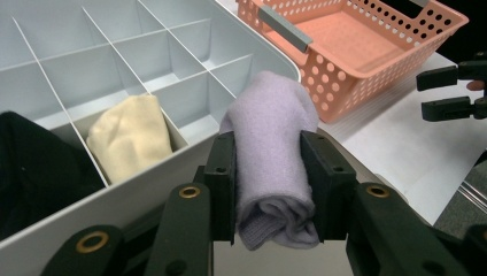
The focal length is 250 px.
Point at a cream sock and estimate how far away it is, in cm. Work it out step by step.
Location: (129, 138)
Edges: (95, 156), (163, 118)
Apparent size = √((163 - 95)² + (156 - 118)²) = 78 px
True size ≈ 5.5 cm
Depth = focal length × true size / apparent size = 250 × 5.5 / 78 = 17.6 cm
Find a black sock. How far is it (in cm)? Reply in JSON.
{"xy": [35, 167], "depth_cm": 13.8}
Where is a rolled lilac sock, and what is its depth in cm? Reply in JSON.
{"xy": [275, 167], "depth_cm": 8.0}
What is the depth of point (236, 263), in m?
0.196
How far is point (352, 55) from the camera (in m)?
0.404
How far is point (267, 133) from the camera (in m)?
0.088
